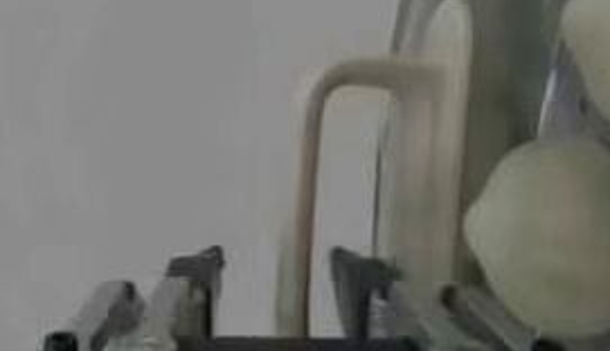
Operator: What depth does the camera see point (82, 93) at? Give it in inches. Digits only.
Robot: 20.0
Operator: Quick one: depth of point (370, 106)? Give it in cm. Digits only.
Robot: 54.6
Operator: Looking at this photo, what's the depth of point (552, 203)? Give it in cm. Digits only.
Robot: 29.3
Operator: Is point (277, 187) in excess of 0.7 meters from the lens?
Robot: No
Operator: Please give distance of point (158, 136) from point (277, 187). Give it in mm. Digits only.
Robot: 92
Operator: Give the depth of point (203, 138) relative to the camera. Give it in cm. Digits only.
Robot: 52.1
